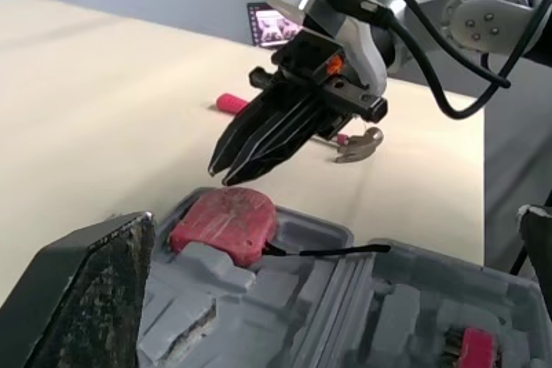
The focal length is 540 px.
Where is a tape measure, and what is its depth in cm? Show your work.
Position in the image: (222, 225)
Opposite edges: (184, 213), (274, 234)
Size in the image = √((274 − 184)² + (234 − 213)²) = 92 px
True size ≈ 5.9 cm
Distance = focal length × true size ÷ size in the image = 540 × 5.9 ÷ 92 = 34.6 cm
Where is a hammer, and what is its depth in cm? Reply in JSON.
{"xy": [358, 142], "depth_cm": 51.4}
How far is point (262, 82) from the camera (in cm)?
36.0
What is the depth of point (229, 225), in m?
0.340
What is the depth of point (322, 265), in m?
0.327
